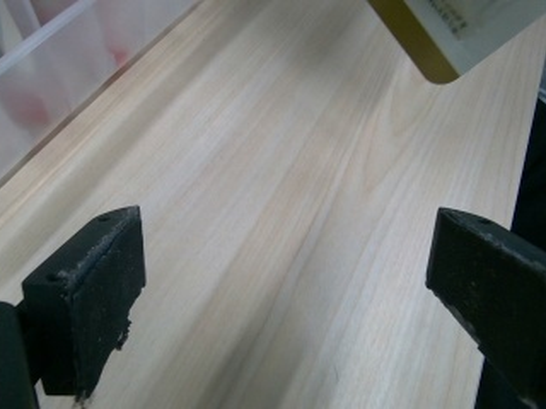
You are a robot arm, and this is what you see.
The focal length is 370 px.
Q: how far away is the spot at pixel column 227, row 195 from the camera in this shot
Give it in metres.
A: 0.164 metres
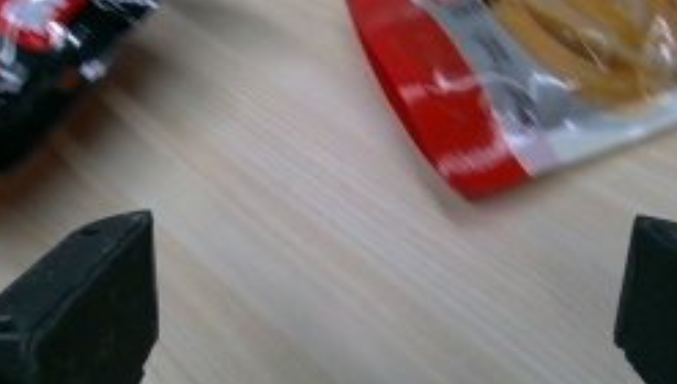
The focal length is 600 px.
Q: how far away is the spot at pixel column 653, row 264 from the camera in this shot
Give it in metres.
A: 0.087 metres
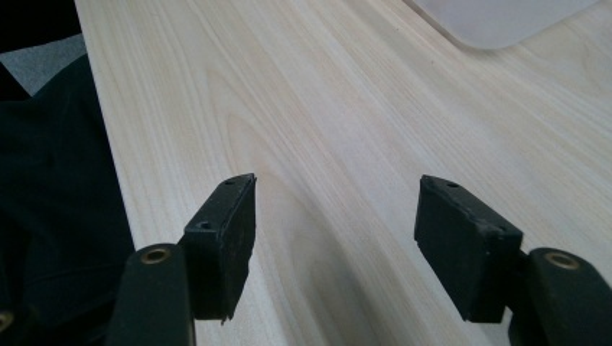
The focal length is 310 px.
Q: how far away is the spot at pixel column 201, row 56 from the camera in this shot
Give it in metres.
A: 0.203 metres
